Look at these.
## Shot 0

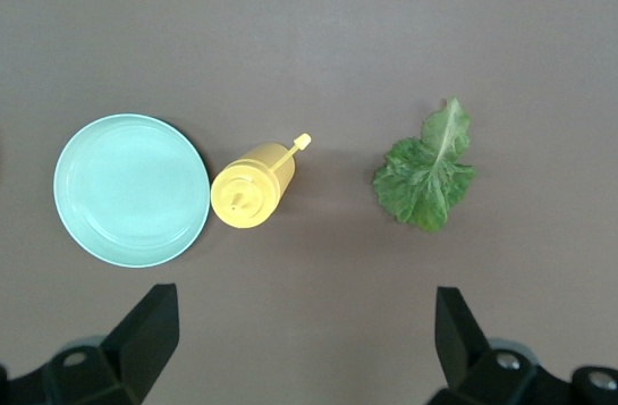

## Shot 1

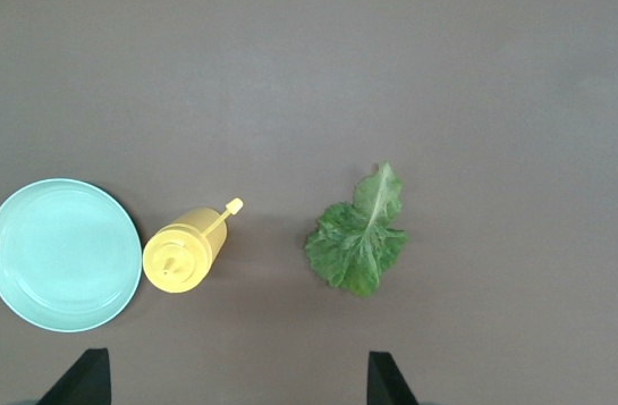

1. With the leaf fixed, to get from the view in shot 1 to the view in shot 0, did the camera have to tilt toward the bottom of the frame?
yes
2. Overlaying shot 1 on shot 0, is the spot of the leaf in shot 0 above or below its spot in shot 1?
above
